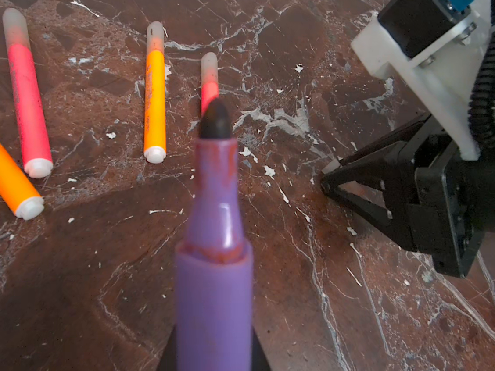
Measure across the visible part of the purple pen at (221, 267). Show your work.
True size ≈ 1.4 cm
Opposite edges: (176, 267), (252, 267)
Size in pixels = 252 - 176 = 76 px
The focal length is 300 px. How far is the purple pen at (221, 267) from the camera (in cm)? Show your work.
Distance = focal length · true size / size in pixels = 300 · 1.4 / 76 = 5.5 cm
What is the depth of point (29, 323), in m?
0.151
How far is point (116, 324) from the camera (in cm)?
16.2
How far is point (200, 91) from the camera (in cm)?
26.5
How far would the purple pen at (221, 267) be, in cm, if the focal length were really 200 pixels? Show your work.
Distance = focal length · true size / size in pixels = 200 · 1.4 / 76 = 3.7 cm
